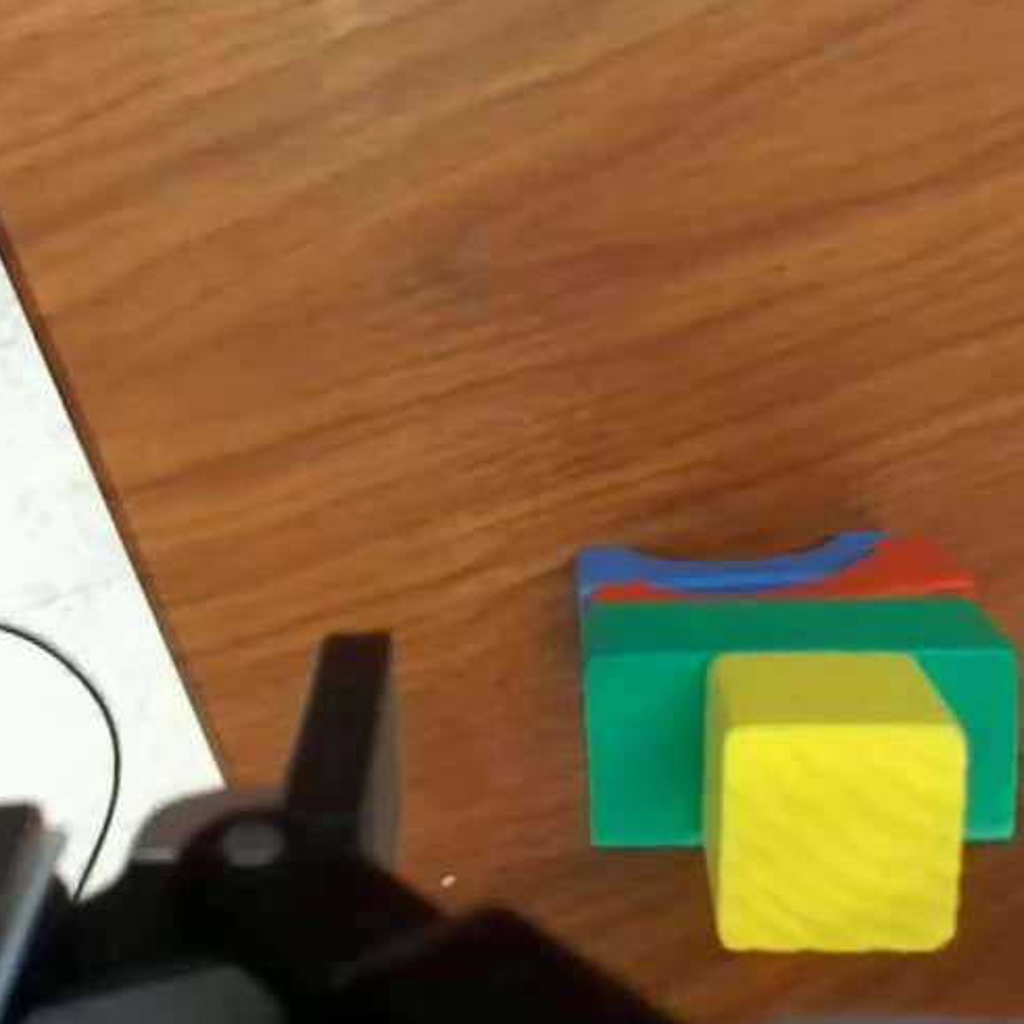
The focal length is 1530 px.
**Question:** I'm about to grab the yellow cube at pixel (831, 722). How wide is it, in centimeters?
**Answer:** 3.1cm.

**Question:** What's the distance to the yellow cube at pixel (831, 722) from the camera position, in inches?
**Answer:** 7.1in.

